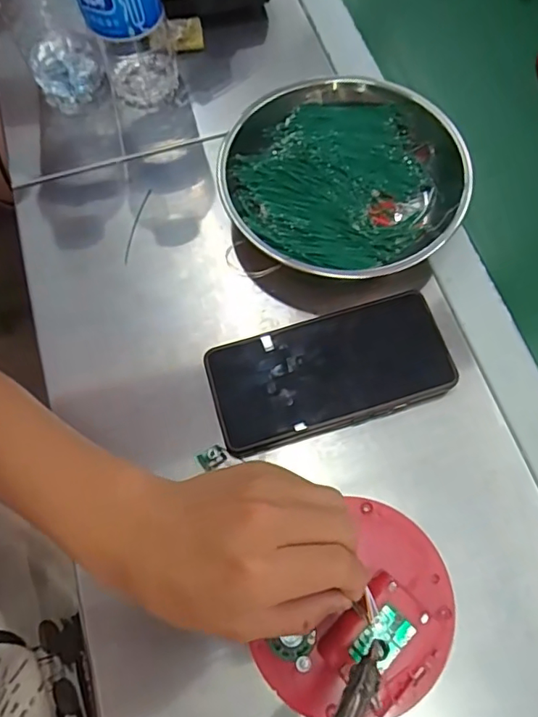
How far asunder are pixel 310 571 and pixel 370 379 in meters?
0.147

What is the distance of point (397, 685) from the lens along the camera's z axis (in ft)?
0.902

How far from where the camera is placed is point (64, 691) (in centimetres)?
35.6

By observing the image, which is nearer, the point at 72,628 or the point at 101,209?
the point at 72,628

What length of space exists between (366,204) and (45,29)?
0.304 m

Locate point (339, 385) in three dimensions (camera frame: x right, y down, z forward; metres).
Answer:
(0.049, 0.018, 0.352)

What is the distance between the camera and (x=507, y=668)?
0.294 meters

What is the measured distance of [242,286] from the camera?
1.310 feet

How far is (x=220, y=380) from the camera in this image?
36.2cm

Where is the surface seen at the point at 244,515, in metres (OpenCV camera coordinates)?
(-0.011, 0.075, 0.250)

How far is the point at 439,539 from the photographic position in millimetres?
324

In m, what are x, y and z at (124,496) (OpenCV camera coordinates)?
(-0.077, 0.074, 0.283)

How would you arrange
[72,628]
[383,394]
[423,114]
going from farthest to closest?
[423,114] → [72,628] → [383,394]

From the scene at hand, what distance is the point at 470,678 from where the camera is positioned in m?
0.292

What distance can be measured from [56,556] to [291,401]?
0.724 feet

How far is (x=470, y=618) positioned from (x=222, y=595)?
0.165 metres

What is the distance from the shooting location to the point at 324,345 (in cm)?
36.4

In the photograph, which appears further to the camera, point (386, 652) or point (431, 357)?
point (431, 357)

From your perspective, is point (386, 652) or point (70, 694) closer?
point (386, 652)

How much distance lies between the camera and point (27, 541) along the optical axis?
1.298ft

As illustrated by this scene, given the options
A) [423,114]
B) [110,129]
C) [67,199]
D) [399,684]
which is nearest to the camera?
[399,684]

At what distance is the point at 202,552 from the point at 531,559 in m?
0.209
